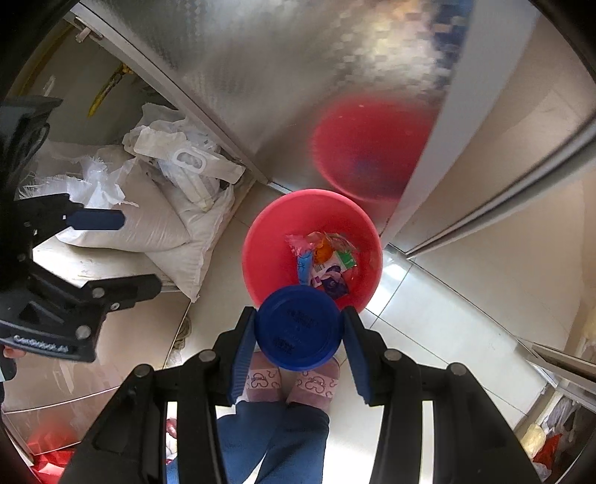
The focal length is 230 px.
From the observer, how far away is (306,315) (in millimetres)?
110

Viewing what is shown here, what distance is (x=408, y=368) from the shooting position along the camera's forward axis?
6.1 cm

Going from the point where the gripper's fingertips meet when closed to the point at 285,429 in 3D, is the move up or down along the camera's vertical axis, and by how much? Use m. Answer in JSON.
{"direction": "down", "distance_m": 0.331}

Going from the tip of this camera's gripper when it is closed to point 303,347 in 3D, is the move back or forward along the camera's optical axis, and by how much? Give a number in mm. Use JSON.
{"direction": "back", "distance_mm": 23}

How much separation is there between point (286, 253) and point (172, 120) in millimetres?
350

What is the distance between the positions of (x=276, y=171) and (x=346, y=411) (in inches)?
25.40

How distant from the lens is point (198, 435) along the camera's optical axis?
0.04 m

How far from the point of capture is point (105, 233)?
0.924 feet

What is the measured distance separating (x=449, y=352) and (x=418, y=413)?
0.64 meters

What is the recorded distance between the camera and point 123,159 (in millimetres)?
302

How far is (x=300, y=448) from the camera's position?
12.56 inches

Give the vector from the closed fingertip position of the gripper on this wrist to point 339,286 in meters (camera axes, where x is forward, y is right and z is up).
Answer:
(0.343, 0.086, -0.032)

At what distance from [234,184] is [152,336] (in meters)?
0.45

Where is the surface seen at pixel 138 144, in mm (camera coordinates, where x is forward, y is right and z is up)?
(285, -278, 190)

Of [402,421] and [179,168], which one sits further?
[179,168]

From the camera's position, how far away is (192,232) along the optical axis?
1.611 ft

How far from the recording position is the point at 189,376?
0.06 meters

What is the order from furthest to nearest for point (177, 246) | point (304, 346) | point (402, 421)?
point (177, 246)
point (304, 346)
point (402, 421)

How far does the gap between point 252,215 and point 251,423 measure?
1.700ft

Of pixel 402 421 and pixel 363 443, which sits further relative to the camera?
pixel 363 443

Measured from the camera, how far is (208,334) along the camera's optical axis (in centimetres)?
62.8

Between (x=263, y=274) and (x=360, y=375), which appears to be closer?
(x=360, y=375)

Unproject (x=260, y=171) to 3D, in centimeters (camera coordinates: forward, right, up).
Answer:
(45.3, -7.9, 17.5)

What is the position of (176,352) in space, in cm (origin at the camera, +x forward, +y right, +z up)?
(60.2, -39.2, -31.4)

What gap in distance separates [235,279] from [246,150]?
37.7 centimetres

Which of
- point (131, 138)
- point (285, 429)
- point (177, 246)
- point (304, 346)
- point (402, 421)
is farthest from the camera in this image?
point (177, 246)

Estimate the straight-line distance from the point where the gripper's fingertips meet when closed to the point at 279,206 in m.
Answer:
0.23
